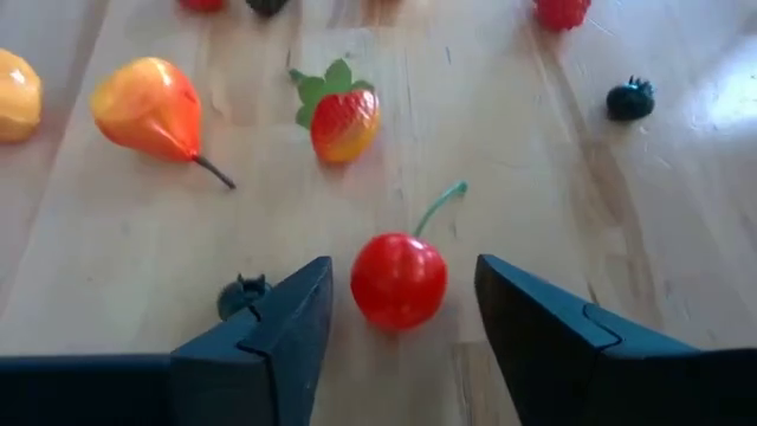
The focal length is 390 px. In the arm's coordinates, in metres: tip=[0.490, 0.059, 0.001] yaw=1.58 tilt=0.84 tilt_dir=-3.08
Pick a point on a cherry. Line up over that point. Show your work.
Cherry: pixel (399, 281)
Where the gripper would land: (412, 276)
Error right in the picture ≈ -0.004 m
Error up in the picture ≈ -0.005 m
Picture right, in the arm's axes = (cos(yaw), sin(yaw)) = (cos(1.58), sin(1.58)) = (-0.009, 1.000)
Picture up, in the arm's axes = (-sin(yaw), cos(yaw)) = (-1.000, -0.009)
Move = error right × picture right + error up × picture up = -0.004 × (-0.009, 1.000) + (-0.005) × (-1.000, -0.009) = (0.005, -0.004) m
Goal = tip + move = (0.490, 0.059) + (0.005, -0.004) = (0.495, 0.055) m
Distance to move = √(0.005² + (-0.004)²) = 0.006 m
Lined up to begin with (within 0.02 m)? 0.006 < 0.02, so yes
